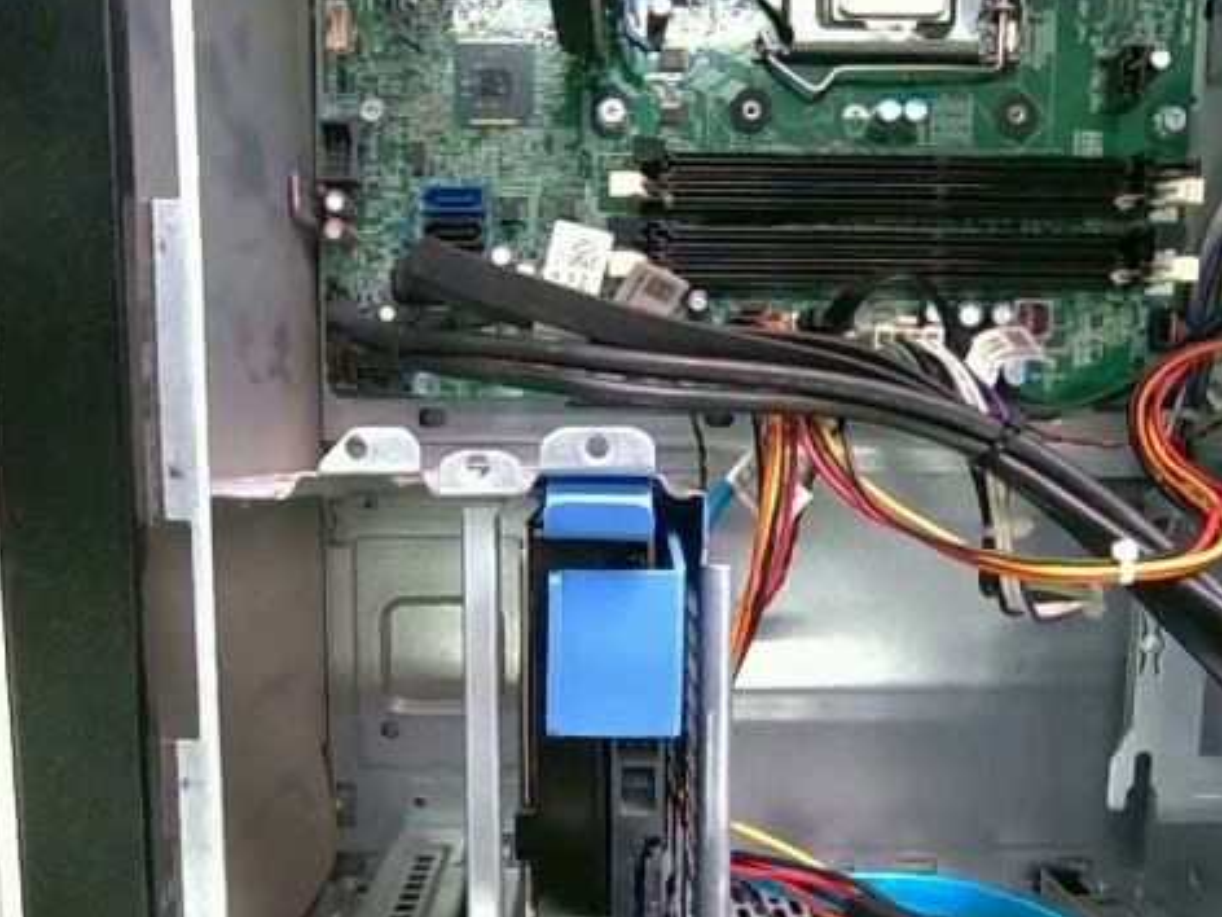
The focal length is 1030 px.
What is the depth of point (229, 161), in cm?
22.6
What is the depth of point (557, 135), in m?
0.286
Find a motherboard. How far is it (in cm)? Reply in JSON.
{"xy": [770, 120], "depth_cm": 28.6}
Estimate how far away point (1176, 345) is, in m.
0.288
